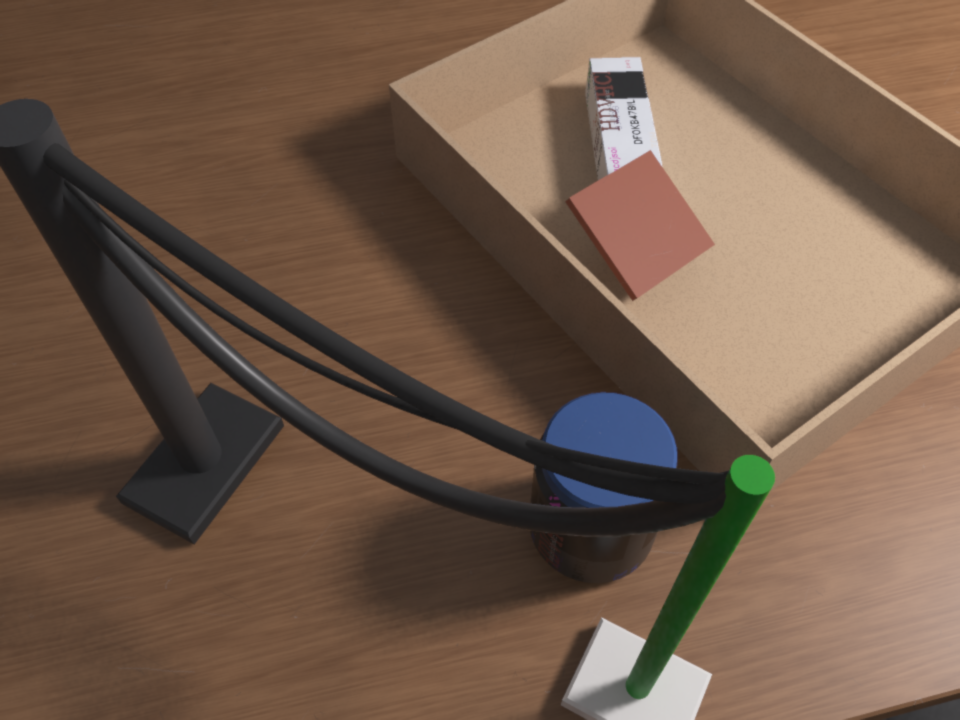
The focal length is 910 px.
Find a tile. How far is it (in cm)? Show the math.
Location: (640, 224)
Endpoints: (607, 175), (673, 272)
Apparent size = √((673 - 607)² + (272 - 175)²) = 117 px
True size ≈ 8.3 cm
Depth = focal length · true size / apparent size = 910 · 8.3 / 117 = 64.6 cm
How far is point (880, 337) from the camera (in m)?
0.655
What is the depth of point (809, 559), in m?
0.566
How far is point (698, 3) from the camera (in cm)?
80.3
